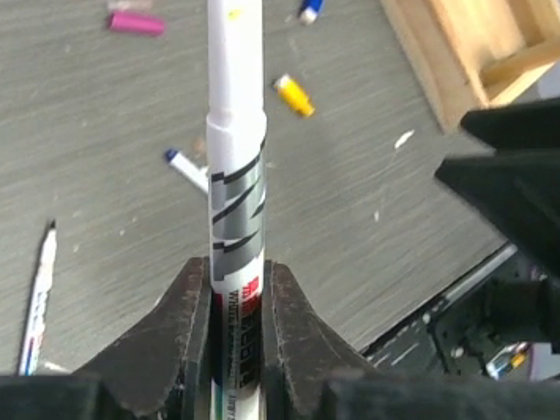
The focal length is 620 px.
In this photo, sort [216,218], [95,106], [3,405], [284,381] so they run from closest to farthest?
[3,405] < [284,381] < [216,218] < [95,106]

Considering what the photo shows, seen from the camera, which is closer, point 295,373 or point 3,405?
point 3,405

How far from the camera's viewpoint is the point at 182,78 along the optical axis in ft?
1.532

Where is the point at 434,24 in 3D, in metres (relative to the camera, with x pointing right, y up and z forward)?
(0.148, 0.179, 0.601)

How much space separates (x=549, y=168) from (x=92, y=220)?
27.7cm

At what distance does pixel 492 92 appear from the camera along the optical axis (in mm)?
666

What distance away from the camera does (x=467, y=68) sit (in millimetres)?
606

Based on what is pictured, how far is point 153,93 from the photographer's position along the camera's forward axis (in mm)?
449

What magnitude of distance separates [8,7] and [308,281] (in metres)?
0.304

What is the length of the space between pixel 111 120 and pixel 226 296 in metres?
0.336

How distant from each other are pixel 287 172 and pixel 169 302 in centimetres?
40.9

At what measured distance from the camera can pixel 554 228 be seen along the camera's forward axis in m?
0.292

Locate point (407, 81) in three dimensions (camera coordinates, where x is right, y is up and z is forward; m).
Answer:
(0.128, 0.130, 0.633)

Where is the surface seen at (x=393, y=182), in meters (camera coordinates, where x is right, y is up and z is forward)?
(0.107, 0.027, 0.597)

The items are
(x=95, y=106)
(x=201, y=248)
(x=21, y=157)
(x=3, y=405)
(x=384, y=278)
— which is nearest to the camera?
(x=3, y=405)

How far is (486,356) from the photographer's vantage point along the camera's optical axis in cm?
63.0

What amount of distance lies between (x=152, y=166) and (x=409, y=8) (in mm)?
322

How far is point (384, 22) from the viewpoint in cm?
62.3

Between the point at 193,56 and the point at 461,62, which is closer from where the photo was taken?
the point at 193,56

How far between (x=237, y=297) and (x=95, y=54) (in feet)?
1.161

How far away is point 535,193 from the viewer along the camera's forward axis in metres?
0.290

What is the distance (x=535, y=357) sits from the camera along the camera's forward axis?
69.3cm

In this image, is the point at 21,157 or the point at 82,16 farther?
the point at 82,16
